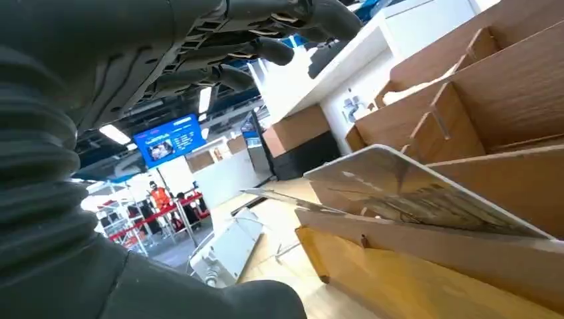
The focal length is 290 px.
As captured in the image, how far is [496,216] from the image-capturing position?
0.239 ft

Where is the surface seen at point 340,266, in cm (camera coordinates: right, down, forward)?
(3.6, 7.1, 19.0)

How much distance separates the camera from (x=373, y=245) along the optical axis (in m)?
0.139

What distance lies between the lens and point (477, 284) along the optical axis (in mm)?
89

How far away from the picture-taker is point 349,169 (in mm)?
85

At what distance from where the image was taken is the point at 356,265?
16.7cm

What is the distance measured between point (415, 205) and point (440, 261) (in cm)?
2.7

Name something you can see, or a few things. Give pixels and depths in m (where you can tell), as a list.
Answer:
- card (413,193): 0.083 m
- box (478,100)

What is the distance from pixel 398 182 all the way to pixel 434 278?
2.09 inches

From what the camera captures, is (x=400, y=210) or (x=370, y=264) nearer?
(x=400, y=210)

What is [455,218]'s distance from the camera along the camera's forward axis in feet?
0.284

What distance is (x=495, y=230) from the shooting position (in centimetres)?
8.0

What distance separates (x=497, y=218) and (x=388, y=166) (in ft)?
0.105

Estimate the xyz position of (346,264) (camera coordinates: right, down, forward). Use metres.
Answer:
(0.038, 0.065, 0.178)

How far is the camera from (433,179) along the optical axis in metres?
0.068

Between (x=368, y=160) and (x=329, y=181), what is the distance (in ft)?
0.107
